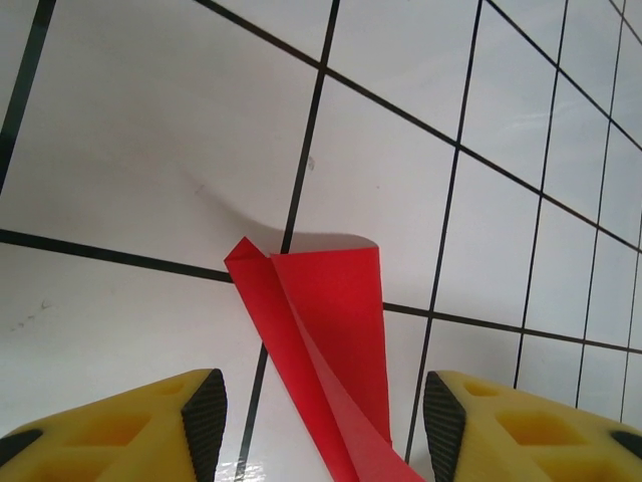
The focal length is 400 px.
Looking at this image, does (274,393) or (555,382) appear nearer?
(274,393)

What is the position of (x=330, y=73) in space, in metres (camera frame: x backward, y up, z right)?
(-0.182, 0.078, 0.005)

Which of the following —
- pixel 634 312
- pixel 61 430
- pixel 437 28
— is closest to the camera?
pixel 61 430

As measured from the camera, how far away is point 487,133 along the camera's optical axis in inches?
9.86

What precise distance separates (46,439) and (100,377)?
77mm

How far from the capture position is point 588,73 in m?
0.329

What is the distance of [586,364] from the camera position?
1.107 ft

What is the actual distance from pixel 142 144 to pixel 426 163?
0.479ft

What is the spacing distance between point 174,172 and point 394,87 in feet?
0.404

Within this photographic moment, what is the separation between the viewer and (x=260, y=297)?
0.163 m

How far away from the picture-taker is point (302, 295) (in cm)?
17.2

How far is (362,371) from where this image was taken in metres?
0.194

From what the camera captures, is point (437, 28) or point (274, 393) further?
point (437, 28)

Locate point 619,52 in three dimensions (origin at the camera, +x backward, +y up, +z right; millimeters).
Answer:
(-363, 176, 277)

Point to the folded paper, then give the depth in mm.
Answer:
[331, 331], 182 mm

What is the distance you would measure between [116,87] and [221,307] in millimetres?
86

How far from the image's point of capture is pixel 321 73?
0.179 meters

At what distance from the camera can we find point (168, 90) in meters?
0.142
